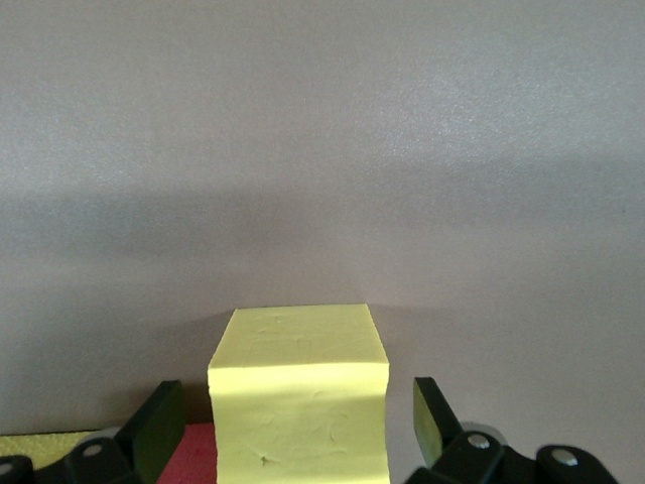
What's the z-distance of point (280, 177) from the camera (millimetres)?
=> Looks like 175 millimetres.
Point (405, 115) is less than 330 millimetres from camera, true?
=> Yes.
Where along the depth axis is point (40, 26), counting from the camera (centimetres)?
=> Close to 16.0 centimetres.
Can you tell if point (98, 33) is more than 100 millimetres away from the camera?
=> Yes.
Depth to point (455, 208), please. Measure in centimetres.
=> Maybe 18.1 centimetres.
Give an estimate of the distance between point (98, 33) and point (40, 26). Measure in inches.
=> About 0.9 inches apart.
